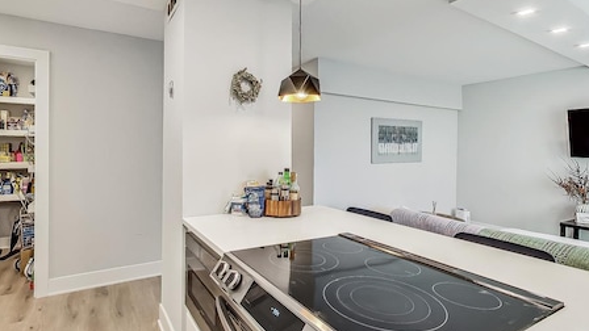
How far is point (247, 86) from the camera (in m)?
1.987
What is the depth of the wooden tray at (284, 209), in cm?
193.8
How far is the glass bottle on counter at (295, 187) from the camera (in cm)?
197.2
